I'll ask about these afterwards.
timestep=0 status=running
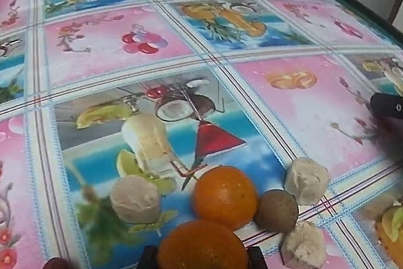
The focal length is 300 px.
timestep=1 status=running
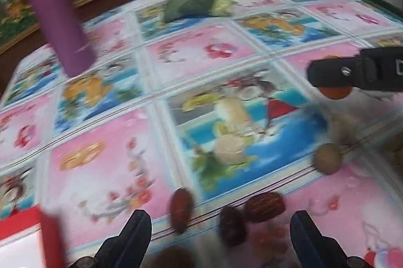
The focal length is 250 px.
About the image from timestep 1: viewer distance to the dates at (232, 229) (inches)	5.7
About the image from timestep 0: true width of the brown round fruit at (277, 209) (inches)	0.8
